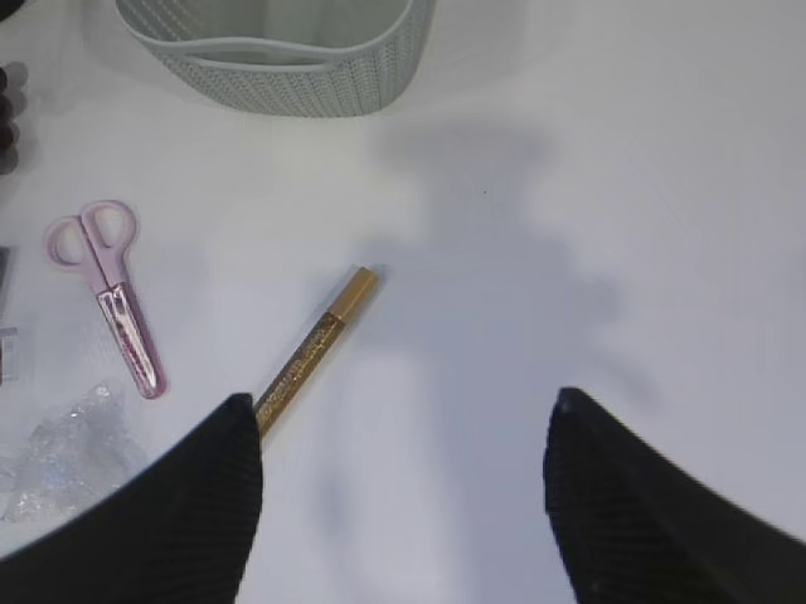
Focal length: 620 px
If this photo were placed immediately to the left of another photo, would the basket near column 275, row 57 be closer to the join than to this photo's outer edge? No
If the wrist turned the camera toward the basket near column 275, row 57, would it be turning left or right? Left
